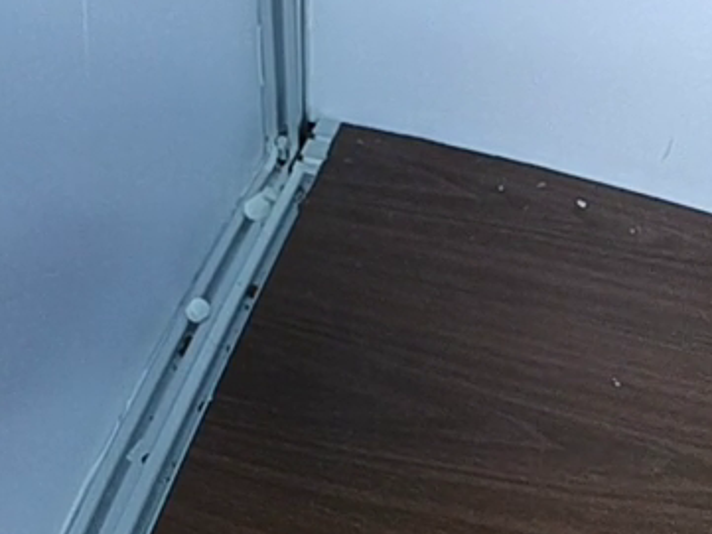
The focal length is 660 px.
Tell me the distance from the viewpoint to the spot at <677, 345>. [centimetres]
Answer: About 40.7 centimetres.
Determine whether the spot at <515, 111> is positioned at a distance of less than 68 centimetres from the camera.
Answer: Yes.
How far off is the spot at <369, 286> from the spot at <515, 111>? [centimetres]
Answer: About 19.3 centimetres.
